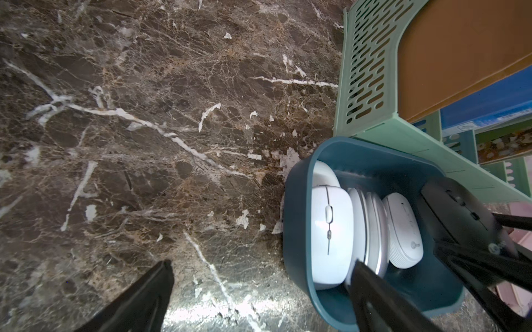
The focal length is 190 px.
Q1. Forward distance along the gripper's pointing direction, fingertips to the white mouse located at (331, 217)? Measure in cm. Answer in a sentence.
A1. That'd be 7.7 cm.

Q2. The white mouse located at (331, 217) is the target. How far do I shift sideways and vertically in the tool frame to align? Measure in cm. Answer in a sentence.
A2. The alignment correction needed for the white mouse located at (331, 217) in the tool frame is 6.9 cm to the right and 3.5 cm down.

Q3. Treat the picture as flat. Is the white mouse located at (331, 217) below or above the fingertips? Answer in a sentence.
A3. The white mouse located at (331, 217) appears above the fingertips in the picture.

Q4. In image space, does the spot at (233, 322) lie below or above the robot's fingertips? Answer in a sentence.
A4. In the shot, the spot at (233, 322) is below the robot's fingertips.

